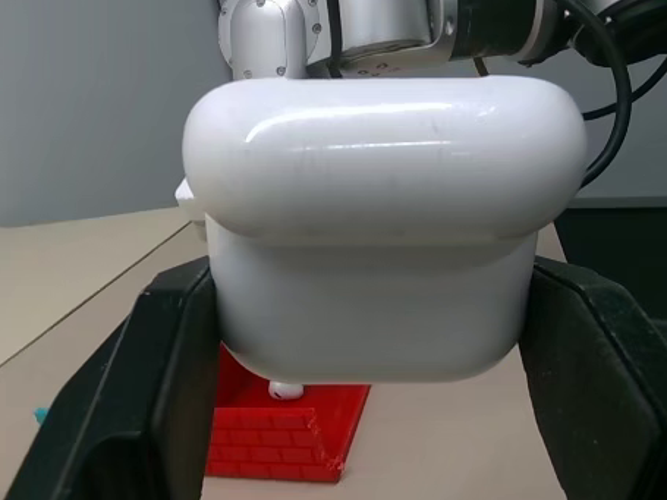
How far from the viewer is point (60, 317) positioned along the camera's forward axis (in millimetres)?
462

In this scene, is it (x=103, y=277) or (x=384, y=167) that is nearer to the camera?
(x=384, y=167)

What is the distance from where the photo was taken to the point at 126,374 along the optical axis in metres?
0.064

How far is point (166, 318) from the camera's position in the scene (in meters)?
0.074

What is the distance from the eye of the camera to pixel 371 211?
0.072 metres

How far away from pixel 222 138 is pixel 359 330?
36 millimetres

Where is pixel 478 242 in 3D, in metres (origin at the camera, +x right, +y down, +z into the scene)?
(0.019, -0.001, 0.077)

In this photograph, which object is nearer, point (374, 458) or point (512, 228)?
point (512, 228)

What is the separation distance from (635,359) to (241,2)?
0.288 metres

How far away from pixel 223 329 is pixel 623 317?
56 millimetres

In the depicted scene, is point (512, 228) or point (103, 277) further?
point (103, 277)

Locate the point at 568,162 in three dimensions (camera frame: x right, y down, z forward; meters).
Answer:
(0.029, -0.011, 0.071)

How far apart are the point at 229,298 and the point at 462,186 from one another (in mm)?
38

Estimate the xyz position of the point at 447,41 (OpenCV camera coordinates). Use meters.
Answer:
(0.061, -0.111, 0.309)

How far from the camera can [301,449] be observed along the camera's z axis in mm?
223

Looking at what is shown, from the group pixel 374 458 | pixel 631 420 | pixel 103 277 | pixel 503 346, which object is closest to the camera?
pixel 631 420

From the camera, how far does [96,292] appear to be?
0.507 meters

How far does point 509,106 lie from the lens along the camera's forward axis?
2.80 inches

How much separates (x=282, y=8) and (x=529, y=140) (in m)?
0.256

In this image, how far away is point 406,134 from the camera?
7.0 cm

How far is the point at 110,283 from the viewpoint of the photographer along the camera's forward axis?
0.528 meters

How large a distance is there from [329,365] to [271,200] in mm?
31

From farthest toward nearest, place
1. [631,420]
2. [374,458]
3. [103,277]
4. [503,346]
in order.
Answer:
[103,277], [374,458], [503,346], [631,420]
